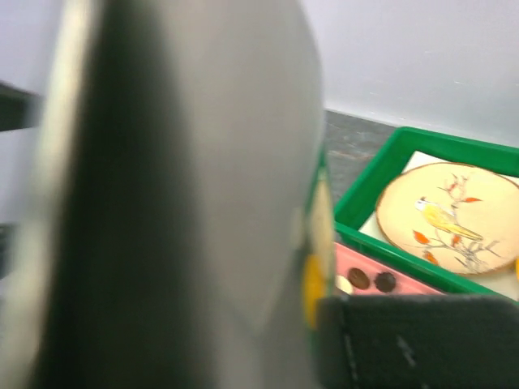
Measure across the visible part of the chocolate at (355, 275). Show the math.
True span ≈ 3.6 cm
Edges: (349, 269), (367, 288)
Apparent span = √((367 - 349)² + (288 - 269)²) = 26 px
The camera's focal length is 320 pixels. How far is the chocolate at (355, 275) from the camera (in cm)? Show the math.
Depth = focal length · true span / apparent span = 320 · 3.6 / 26 = 44.3 cm
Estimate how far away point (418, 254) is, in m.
0.440
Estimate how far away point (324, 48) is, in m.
0.682
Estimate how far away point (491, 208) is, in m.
0.451
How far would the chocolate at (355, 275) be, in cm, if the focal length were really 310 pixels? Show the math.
Depth = focal length · true span / apparent span = 310 · 3.6 / 26 = 42.9 cm
